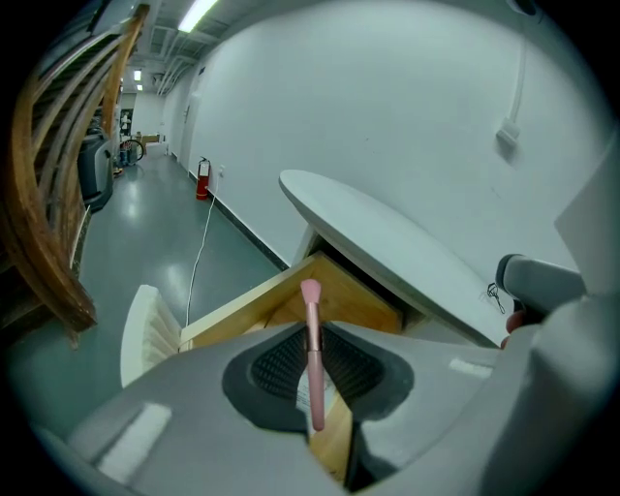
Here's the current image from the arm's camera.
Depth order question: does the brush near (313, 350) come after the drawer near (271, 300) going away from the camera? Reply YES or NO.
NO
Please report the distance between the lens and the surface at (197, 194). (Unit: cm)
137.1 cm
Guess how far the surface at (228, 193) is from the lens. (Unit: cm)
122.0 cm
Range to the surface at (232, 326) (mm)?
185 mm
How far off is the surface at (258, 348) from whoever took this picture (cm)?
6.5 cm
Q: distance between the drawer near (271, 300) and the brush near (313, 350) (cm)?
16.8 cm
